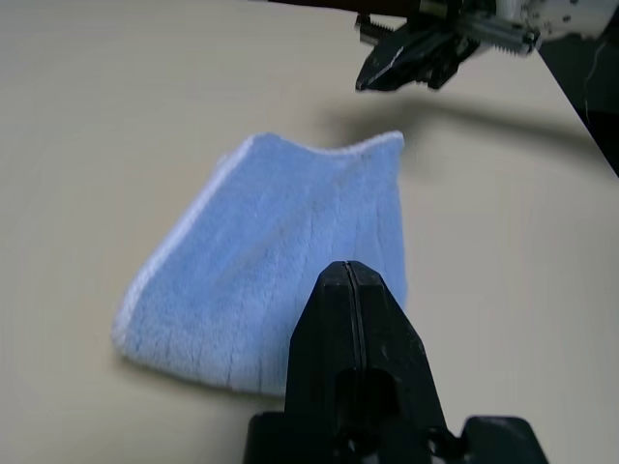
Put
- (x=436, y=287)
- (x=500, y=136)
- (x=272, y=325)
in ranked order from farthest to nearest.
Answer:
(x=500, y=136) → (x=436, y=287) → (x=272, y=325)

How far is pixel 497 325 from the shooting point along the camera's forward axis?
0.677ft

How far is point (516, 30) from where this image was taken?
0.25 metres

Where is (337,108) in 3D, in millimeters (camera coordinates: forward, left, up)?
(362, -31, 123)

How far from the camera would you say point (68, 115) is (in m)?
0.33

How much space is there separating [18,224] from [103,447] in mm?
161

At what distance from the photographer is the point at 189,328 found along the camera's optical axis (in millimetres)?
163

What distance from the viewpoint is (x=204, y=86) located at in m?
0.38

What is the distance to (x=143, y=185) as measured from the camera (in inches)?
10.61

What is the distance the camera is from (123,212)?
0.25 m

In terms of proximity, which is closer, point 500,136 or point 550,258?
point 550,258

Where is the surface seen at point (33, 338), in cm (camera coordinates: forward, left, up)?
(18.5, 13.3, -5.1)

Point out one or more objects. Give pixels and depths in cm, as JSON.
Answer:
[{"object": "towel", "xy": [272, 281], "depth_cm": 17.1}]

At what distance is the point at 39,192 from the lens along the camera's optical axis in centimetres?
26.0

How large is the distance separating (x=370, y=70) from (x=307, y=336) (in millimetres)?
222

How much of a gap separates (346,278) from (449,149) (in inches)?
10.57

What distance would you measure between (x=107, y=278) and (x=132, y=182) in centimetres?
8.9

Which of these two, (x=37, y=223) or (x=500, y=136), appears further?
(x=500, y=136)
